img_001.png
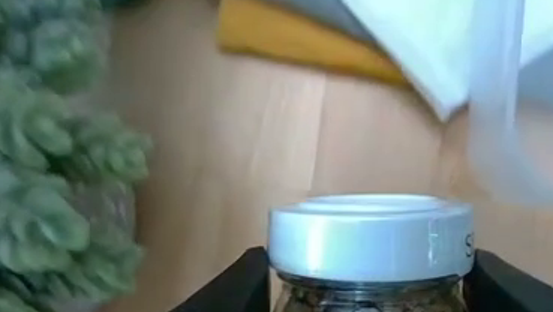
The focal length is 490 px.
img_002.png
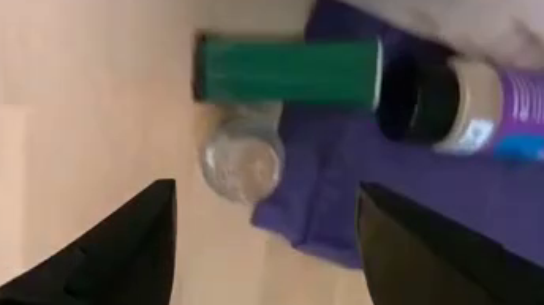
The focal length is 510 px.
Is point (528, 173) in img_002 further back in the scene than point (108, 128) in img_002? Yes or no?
Yes.

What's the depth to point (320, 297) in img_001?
8.2 cm.

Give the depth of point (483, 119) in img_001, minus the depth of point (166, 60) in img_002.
-8.7 cm.

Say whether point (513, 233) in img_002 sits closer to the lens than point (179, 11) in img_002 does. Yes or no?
No.

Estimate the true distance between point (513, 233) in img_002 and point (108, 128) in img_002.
24.7 cm.

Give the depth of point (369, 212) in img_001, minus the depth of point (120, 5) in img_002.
-17.5 cm.

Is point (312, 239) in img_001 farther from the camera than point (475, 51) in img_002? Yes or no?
No.

